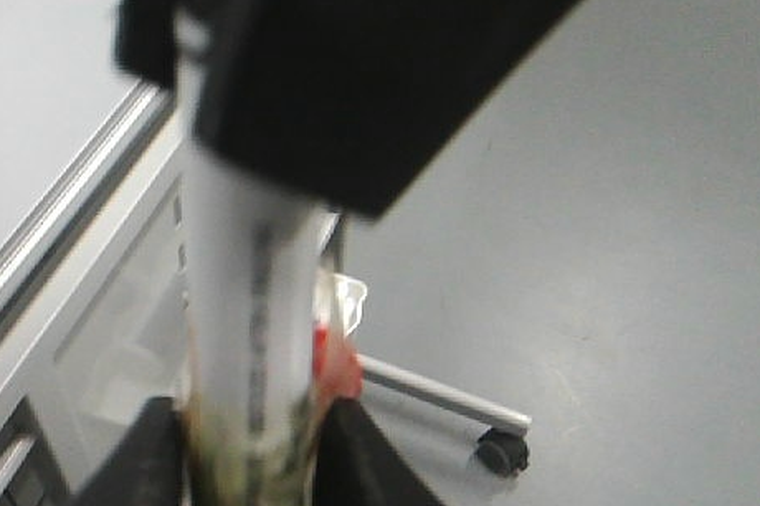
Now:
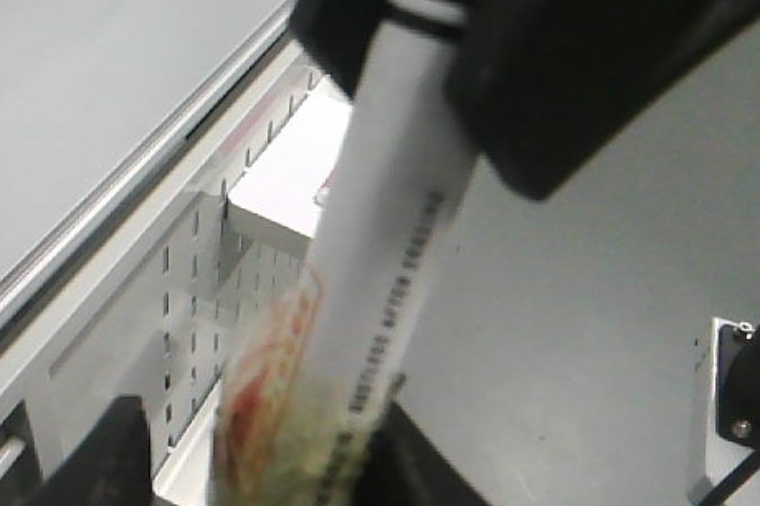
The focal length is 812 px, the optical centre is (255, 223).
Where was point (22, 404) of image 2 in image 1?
[26, 397]
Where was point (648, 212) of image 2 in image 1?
[689, 92]
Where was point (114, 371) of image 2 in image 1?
[130, 337]
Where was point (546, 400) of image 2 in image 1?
[587, 300]
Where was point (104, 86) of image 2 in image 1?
[78, 34]
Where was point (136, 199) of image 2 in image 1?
[134, 152]
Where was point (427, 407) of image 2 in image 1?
[463, 315]
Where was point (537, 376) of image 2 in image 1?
[577, 275]
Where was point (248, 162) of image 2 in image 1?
hidden
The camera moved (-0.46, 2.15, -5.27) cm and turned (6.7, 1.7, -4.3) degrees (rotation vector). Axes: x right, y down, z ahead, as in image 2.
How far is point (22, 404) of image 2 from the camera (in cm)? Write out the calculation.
Same point in image 1: (26, 397)
Lens distortion: small
Without the rotation = (26, 397) rotated by (-6.7, -1.7, 4.3) degrees = (-25, 482)
Shift in y = 482 - 404 = 78 px
Pixels from centre = 482 - 223 = 259 px
Depth = (focal length * move down - pixels from centre * move ahead) / shift = (812 * 2.15 - 259 * (-5.27)) / 78 = (1745.8 - (-1364.93)) / 78 = 3110.73 / 78 = 39.9 cm
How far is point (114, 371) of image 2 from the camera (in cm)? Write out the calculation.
Same point in image 1: (130, 337)
Lens distortion: small
Without the rotation = (130, 337) rotated by (-6.7, -1.7, 4.3) degrees = (90, 426)
Shift in y = 426 - 371 = 55 px
Pixels from centre = 426 - 223 = 203 px
Depth = (focal length * move down - pixels from centre * move ahead) / shift = (812 * 2.15 - 203 * (-5.27)) / 55 = (1745.8 - (-1069.81)) / 55 = 2815.61 / 55 = 51.2 cm
